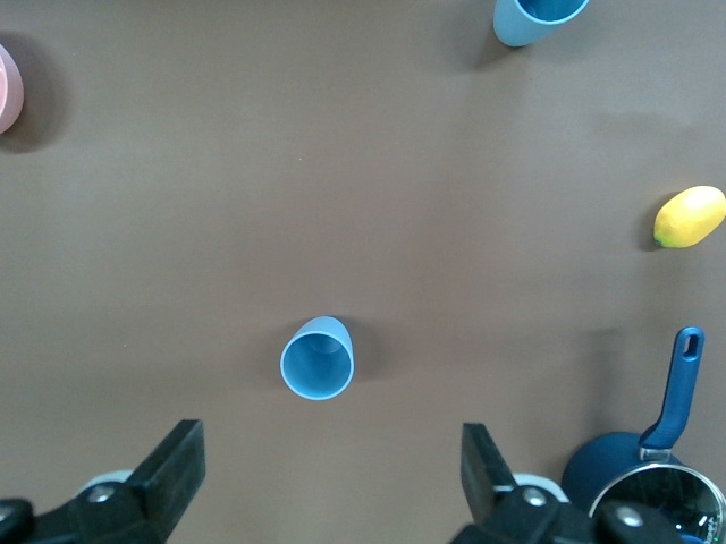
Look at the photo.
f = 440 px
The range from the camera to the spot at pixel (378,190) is 53.4 centimetres.
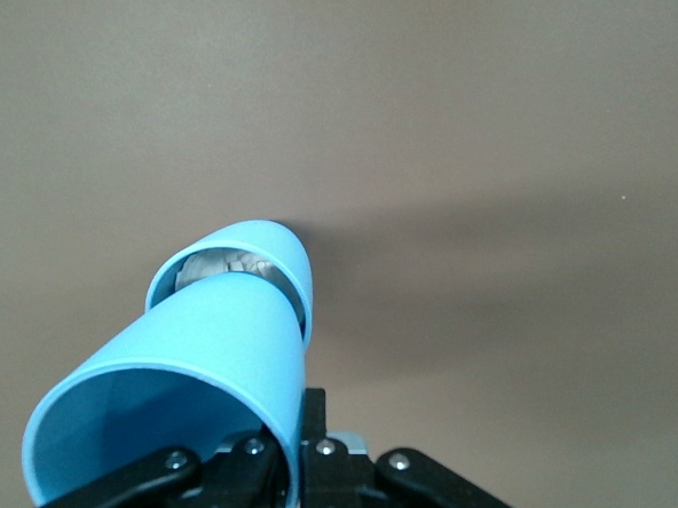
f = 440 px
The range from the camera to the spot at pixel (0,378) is 33.6 centimetres.
